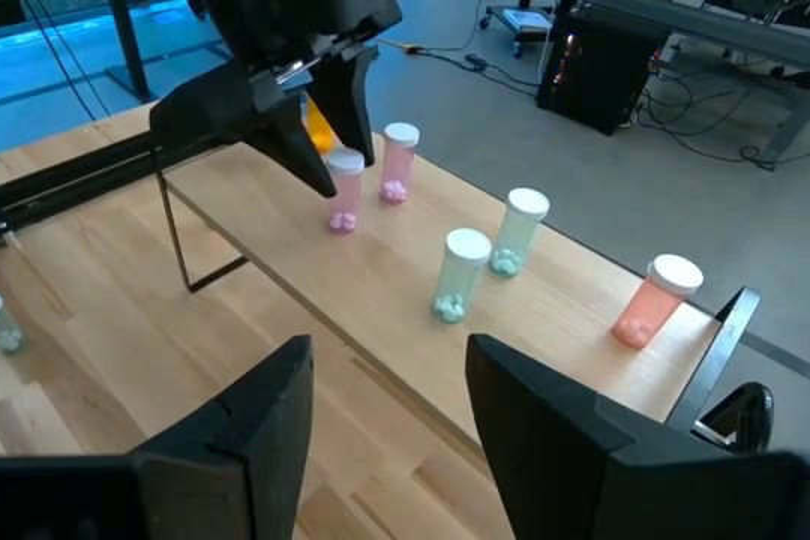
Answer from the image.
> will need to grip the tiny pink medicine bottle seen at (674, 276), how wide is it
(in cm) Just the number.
2.4
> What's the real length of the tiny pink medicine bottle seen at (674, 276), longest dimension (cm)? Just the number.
6.5
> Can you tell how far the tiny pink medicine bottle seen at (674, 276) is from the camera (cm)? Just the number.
27.5
